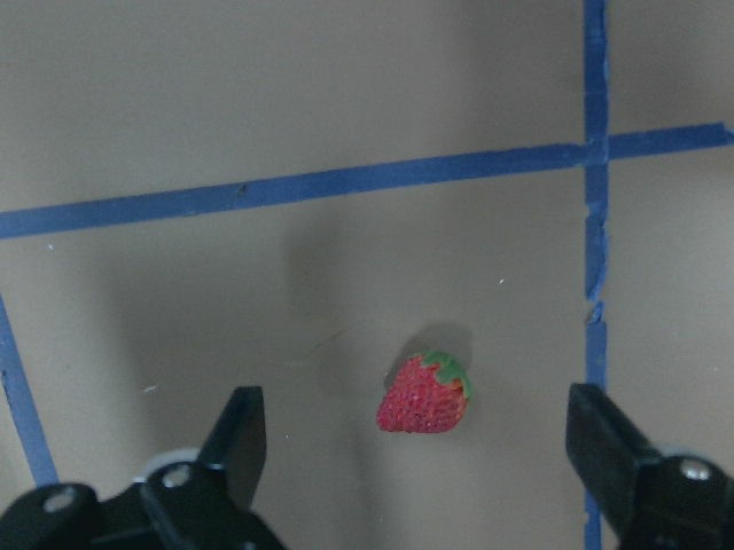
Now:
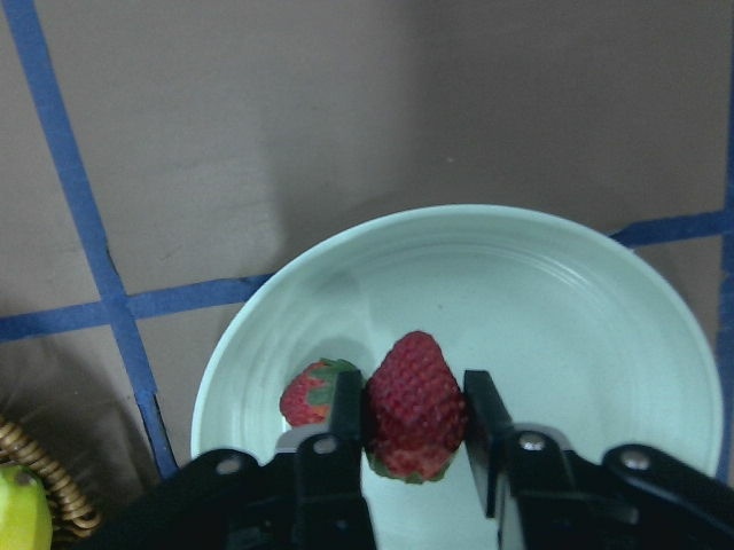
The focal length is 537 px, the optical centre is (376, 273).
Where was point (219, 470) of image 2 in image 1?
on the gripper
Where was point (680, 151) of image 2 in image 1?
out of view
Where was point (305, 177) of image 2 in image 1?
out of view
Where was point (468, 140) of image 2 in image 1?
out of view
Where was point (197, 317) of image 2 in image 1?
out of view
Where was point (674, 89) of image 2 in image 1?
out of view
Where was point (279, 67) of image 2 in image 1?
out of view
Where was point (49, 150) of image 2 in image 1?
out of view
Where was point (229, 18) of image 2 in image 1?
out of view
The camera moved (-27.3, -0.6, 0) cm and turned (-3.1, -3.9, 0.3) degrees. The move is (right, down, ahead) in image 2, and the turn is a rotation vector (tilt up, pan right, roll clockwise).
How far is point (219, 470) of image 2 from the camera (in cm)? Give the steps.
Same point in image 1: it moves with the camera, so can't triangulate
Depth by eye ≈ 10.1 cm
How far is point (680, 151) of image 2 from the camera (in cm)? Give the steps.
Same point in image 1: out of view, so can't triangulate
Depth by eye ≈ 19.3 cm
